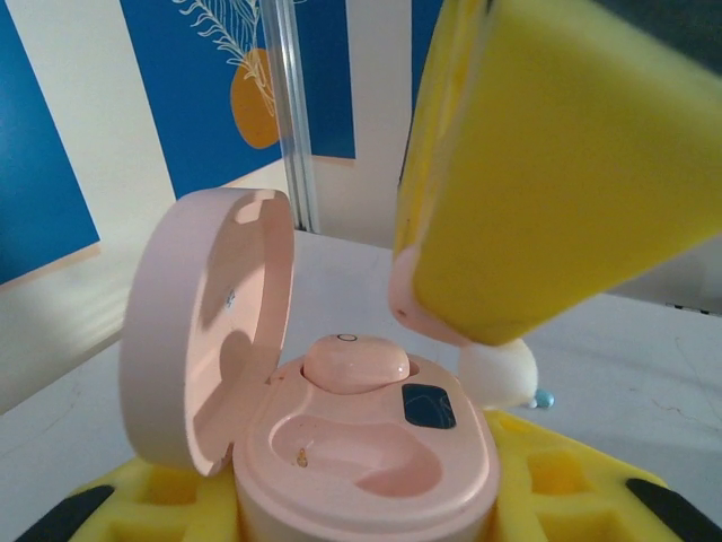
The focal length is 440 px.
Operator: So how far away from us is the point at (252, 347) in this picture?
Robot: 3.6 inches
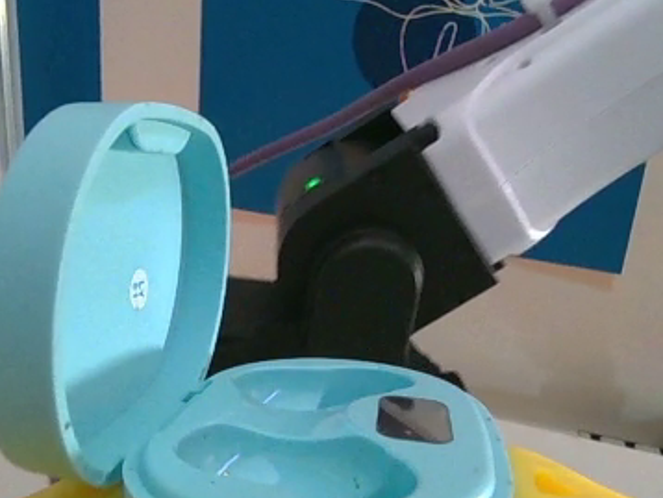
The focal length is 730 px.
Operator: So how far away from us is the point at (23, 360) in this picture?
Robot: 2.7 inches
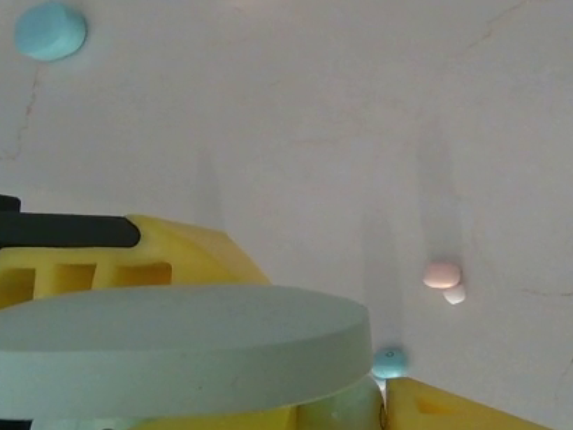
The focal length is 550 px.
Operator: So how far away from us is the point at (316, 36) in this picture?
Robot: 14.3 inches
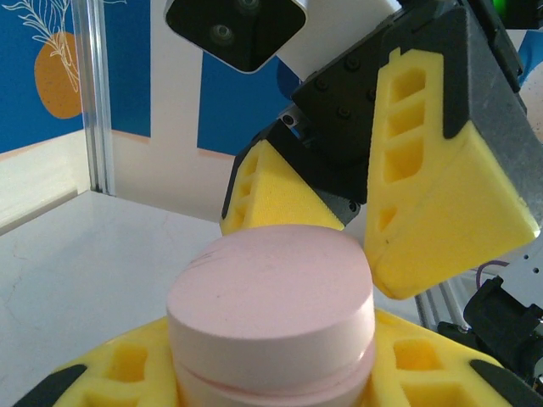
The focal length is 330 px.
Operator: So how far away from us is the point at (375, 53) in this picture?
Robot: 4.7 inches
